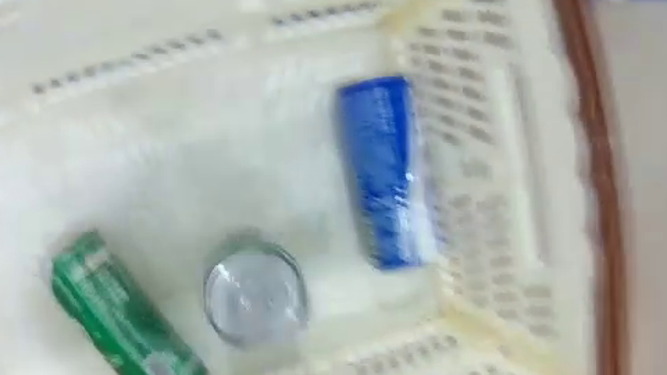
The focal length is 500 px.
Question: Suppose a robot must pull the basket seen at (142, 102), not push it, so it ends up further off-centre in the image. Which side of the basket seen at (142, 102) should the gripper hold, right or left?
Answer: left

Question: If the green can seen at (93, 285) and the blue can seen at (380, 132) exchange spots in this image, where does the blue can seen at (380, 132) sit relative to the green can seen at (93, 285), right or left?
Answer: left

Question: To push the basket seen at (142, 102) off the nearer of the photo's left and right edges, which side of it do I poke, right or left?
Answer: right

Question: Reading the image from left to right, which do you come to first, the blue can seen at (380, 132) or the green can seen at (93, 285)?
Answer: the green can

